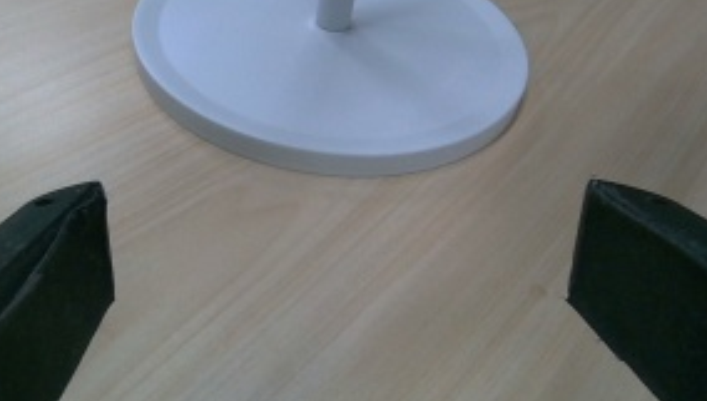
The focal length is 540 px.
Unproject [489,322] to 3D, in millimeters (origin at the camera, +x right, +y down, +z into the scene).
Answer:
(44, 40, 188)

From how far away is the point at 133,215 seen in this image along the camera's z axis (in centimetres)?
19.0

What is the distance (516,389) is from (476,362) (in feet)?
0.044

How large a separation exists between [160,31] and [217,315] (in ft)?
0.504

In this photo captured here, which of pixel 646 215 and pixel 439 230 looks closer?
pixel 646 215

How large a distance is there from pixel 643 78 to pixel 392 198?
7.16 inches

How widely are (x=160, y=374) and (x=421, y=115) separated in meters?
0.150

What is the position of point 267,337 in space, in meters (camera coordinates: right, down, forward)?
(-0.027, 0.043, 0.169)

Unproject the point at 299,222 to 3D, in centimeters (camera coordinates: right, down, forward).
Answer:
(-2.0, 0.8, 20.1)

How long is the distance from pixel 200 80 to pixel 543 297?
0.533 feet

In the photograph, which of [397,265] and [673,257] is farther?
[397,265]

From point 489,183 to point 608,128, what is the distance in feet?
0.270

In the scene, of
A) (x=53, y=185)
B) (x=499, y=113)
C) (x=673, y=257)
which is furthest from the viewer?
(x=499, y=113)

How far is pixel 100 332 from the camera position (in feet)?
0.522

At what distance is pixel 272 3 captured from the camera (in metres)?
0.284

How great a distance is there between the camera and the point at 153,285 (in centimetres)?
17.3

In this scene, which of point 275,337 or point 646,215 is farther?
point 275,337

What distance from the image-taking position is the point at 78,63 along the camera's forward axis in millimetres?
241

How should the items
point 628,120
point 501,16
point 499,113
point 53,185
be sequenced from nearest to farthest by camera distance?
1. point 53,185
2. point 499,113
3. point 628,120
4. point 501,16

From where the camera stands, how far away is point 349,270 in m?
0.192

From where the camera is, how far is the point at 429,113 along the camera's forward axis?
9.57 inches

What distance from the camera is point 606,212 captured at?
0.091 m

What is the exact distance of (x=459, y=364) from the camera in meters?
0.176
